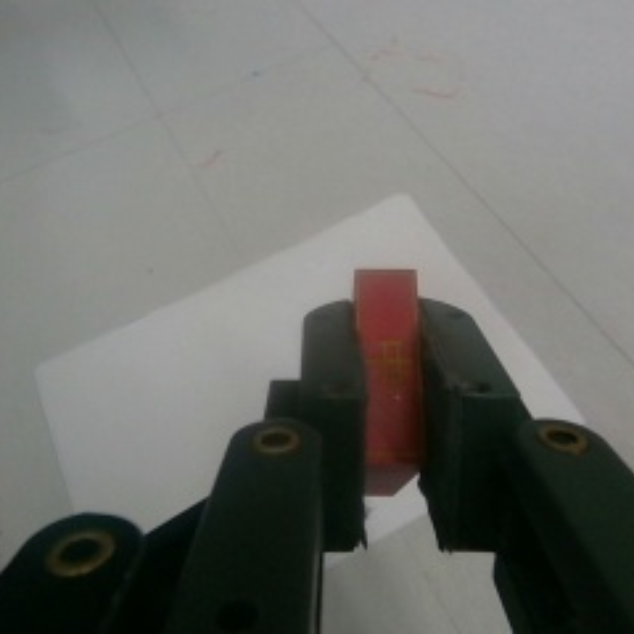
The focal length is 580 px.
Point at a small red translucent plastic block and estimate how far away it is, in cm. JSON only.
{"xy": [384, 297], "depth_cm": 10.4}
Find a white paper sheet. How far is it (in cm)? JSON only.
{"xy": [151, 392], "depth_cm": 19.2}
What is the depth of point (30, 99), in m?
0.274
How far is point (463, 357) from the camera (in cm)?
8.5
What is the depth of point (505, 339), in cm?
19.0
